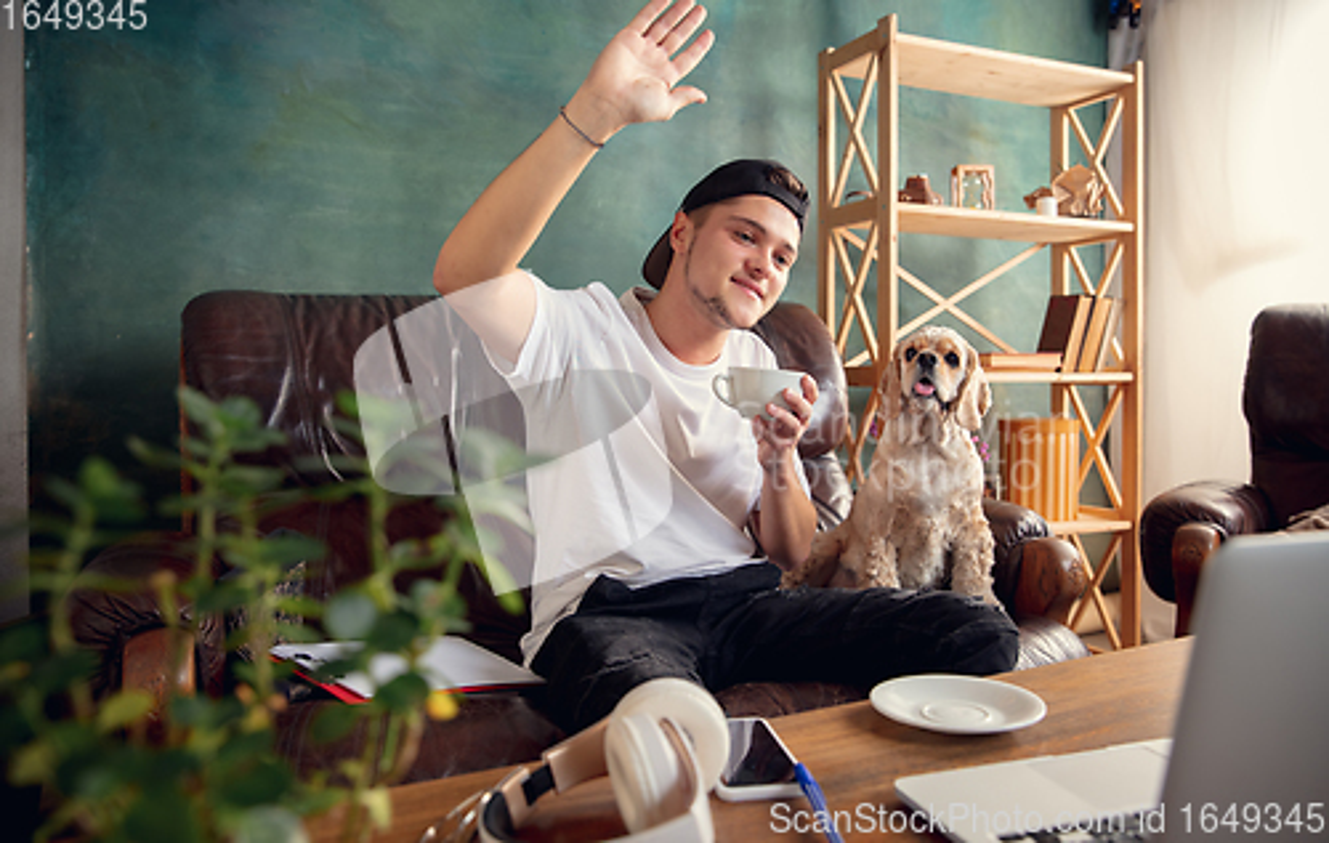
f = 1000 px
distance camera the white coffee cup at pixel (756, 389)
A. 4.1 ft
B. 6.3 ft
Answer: A. 4.1 ft
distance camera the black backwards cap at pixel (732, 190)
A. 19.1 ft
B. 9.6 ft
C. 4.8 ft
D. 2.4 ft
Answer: C. 4.8 ft
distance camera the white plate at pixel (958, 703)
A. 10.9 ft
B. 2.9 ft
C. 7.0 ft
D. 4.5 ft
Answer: B. 2.9 ft
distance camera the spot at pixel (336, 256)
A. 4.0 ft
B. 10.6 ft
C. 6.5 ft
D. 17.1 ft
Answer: C. 6.5 ft
